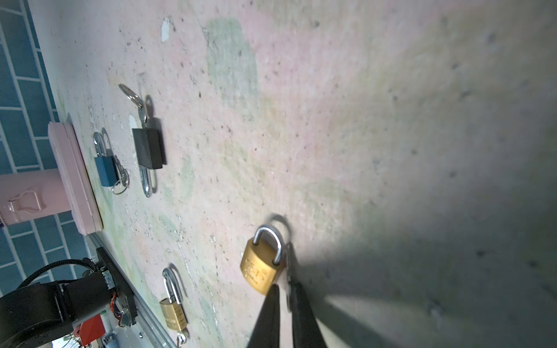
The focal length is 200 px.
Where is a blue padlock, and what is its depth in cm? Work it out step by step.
Position in the image: (105, 162)
Opposite edges: (97, 132), (111, 186)
Span in pixels = √((111 - 97)² + (186 - 132)²) = 56 px
True span ≈ 6.4 cm
Distance from the camera = focal length · true span / span in pixels = 200 · 6.4 / 56 = 22.9 cm
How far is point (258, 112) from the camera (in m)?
0.088
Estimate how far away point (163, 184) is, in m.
0.167
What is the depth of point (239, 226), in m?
0.114
